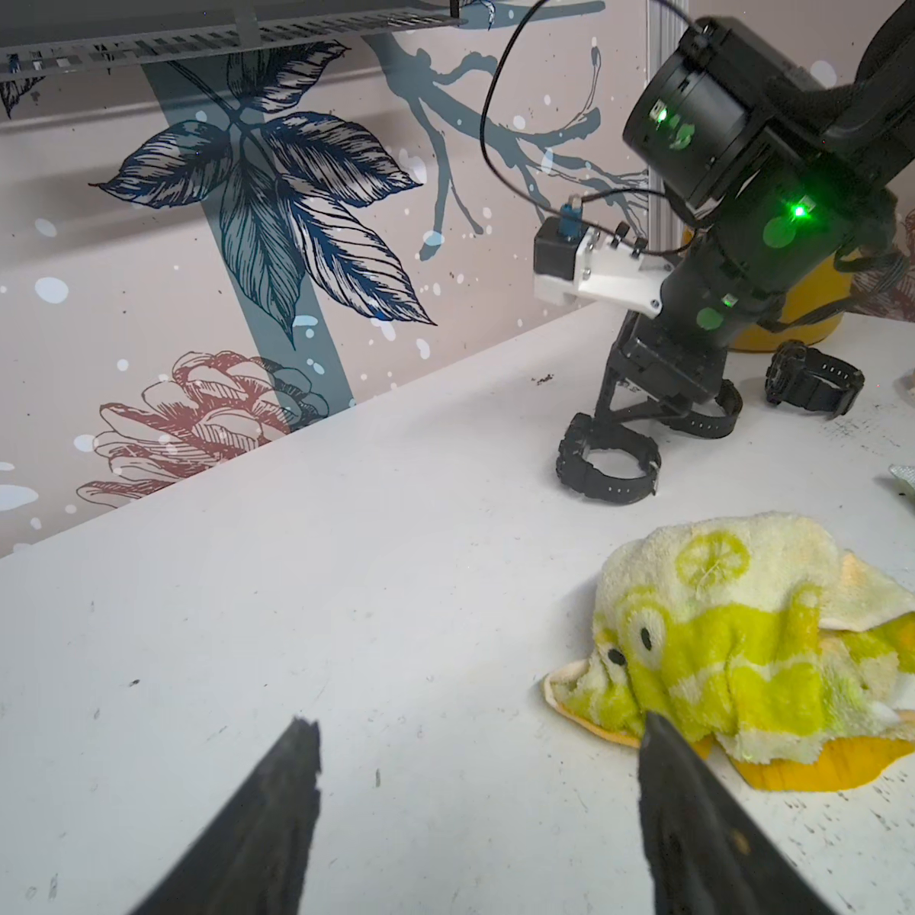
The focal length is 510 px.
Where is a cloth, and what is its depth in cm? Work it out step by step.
Position in the image: (759, 637)
Opposite edges: (738, 760), (779, 514)
Size in the image = √((779 - 738)² + (760 - 514)²) = 249 px
Physical size ≈ 10.1 cm
Distance = focal length × physical size / size in the image = 510 × 10.1 / 249 = 20.7 cm
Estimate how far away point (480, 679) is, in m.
0.297
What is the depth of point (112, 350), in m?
0.518
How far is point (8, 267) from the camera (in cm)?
45.7
